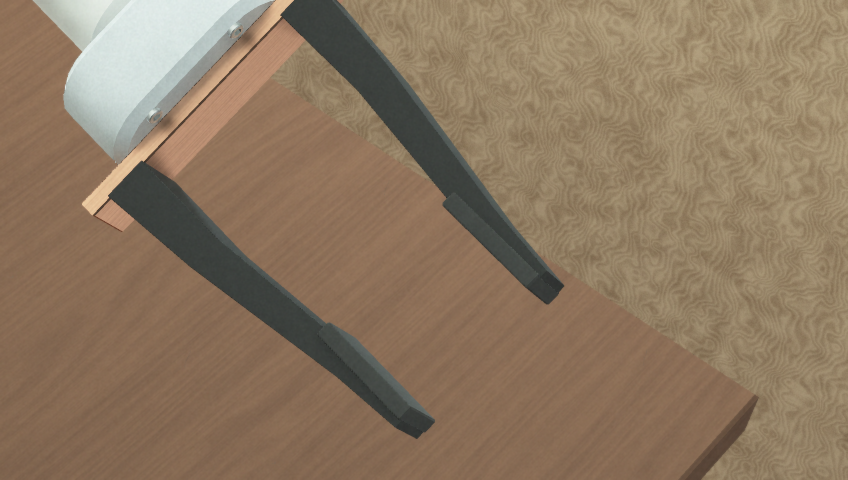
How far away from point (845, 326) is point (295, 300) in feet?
2.915

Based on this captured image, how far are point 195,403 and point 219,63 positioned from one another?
0.438m

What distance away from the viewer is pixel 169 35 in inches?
30.18

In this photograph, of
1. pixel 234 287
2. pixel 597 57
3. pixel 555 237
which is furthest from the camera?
pixel 555 237

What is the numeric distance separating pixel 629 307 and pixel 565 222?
0.225 ft

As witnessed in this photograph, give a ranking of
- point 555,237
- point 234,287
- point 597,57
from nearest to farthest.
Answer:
1. point 234,287
2. point 597,57
3. point 555,237

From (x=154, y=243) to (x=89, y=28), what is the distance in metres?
0.475

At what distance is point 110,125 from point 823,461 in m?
0.980

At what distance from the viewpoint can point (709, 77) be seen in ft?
5.107

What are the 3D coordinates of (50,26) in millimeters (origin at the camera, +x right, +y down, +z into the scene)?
(-188, -107, 1337)

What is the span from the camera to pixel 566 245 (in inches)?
67.18

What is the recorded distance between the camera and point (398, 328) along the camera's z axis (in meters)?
1.242

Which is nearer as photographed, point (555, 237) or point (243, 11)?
point (243, 11)

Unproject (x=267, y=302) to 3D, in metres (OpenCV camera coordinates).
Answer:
(-0.044, 0.018, 0.750)

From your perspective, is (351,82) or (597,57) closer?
(351,82)

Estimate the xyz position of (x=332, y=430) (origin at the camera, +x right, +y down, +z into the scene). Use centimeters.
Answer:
(-4.1, 8.6, 119.3)

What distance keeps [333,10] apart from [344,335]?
94 millimetres

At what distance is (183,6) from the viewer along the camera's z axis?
0.767 m

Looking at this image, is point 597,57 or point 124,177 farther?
point 597,57

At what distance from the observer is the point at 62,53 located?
1.326m

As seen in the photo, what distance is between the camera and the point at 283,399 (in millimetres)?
1200

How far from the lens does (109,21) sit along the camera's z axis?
2.553 ft

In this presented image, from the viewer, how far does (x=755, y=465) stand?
5.614 ft
